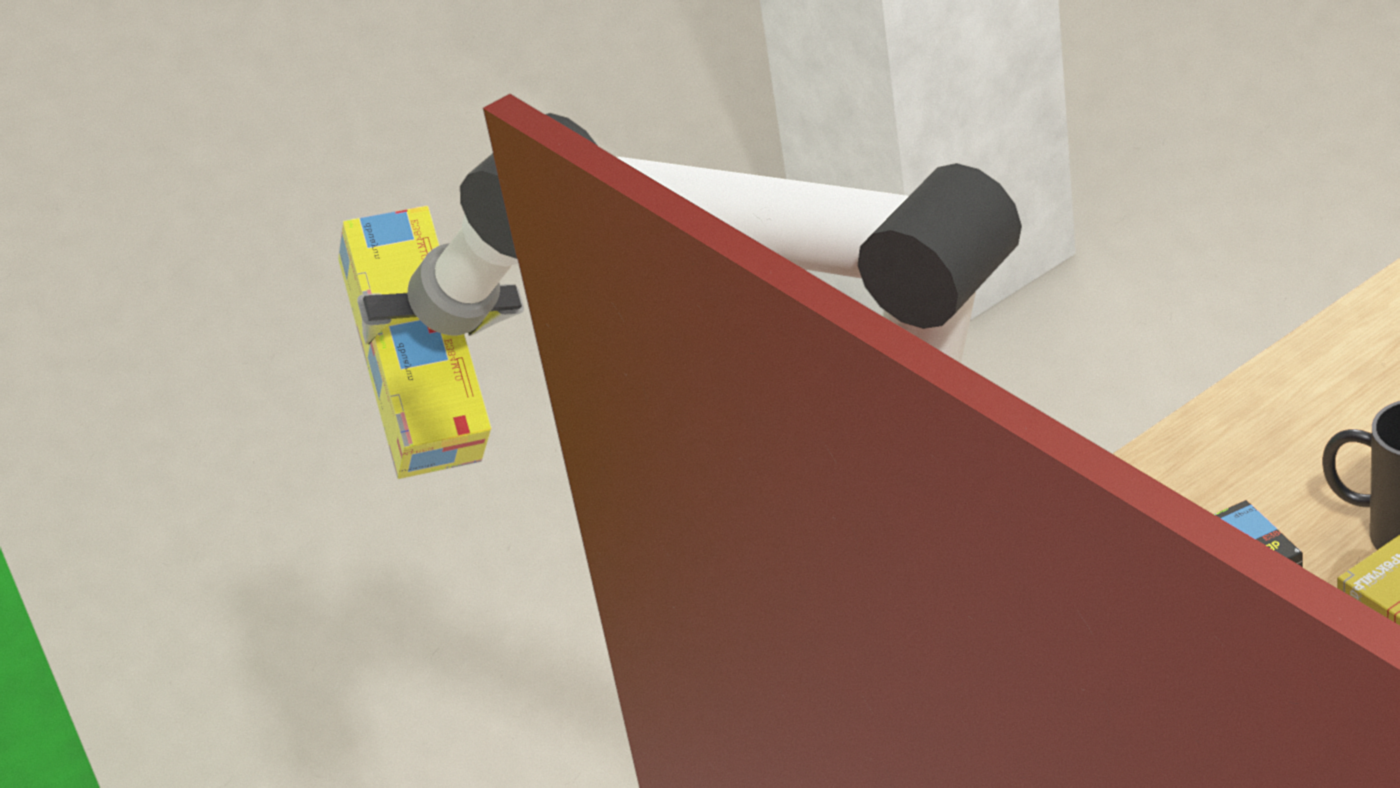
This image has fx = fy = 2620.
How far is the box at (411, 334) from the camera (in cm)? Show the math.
Physical span ≈ 20.8 cm
Edges: (379, 214), (448, 468)
Span in the image = √((448 - 379)² + (468 - 214)²) = 263 px
Depth = focal length × physical span / span in the image = 2620 × 20.8 / 263 = 207.2 cm
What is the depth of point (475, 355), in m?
3.71
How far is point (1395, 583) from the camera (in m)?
1.80
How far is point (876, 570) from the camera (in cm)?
141.6
